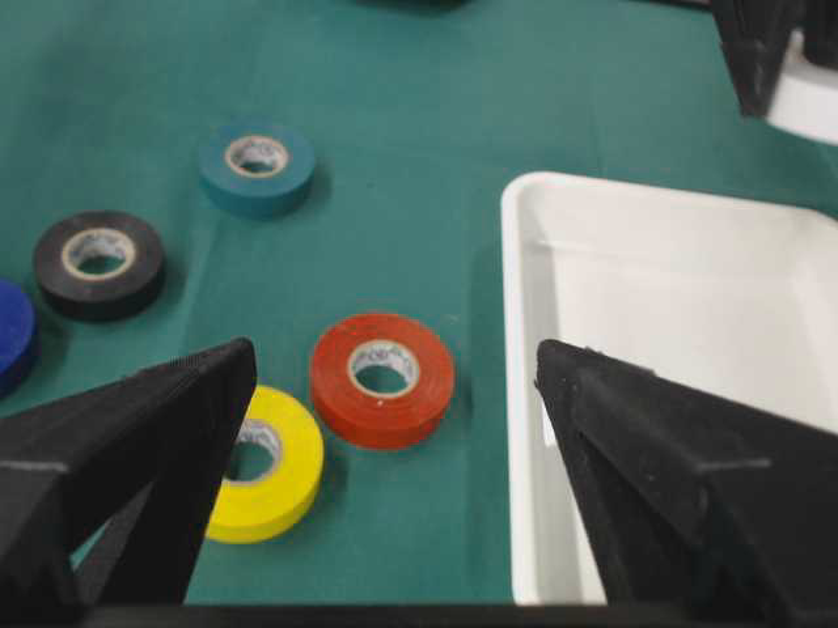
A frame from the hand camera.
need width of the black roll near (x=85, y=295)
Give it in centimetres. roughly 6.3 cm
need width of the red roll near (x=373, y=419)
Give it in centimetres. roughly 7.1 cm
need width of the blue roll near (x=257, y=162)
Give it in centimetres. roughly 6.7 cm
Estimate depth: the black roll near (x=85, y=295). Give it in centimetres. roughly 42.5 cm
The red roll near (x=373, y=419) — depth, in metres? roughly 0.404 m
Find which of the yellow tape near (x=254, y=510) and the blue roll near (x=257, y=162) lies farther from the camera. the blue roll
